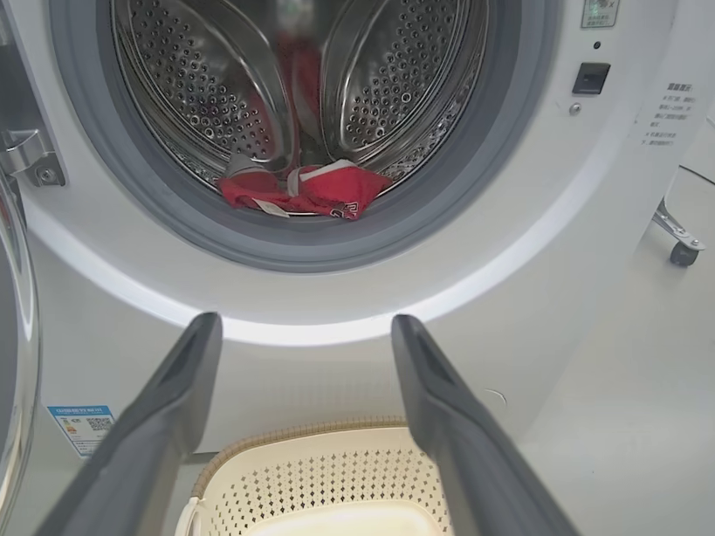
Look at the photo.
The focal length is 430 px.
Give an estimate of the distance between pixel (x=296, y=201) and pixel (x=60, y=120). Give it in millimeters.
189
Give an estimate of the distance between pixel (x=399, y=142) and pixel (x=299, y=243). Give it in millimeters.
121
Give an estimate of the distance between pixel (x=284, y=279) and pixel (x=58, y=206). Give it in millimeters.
186
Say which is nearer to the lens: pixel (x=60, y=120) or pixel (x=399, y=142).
pixel (x=60, y=120)
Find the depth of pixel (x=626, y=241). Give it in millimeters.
370
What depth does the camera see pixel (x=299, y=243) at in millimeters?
353
